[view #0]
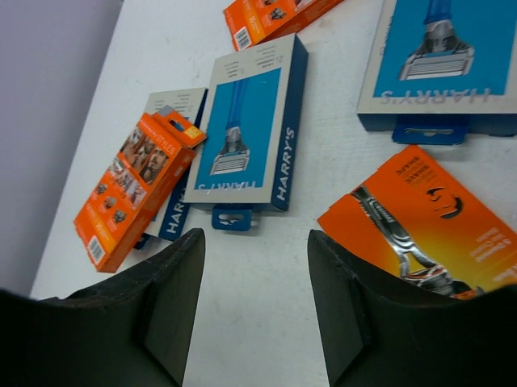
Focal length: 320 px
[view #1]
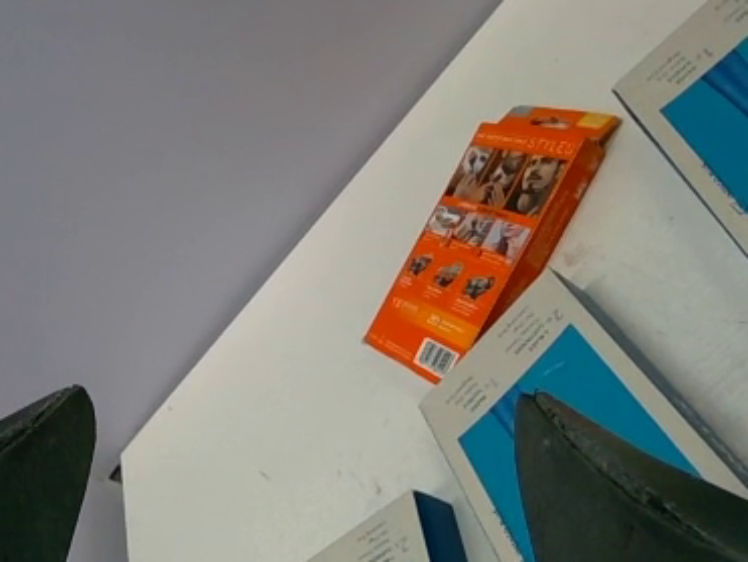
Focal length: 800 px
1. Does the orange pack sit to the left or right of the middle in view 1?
Right
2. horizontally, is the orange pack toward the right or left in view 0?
Left
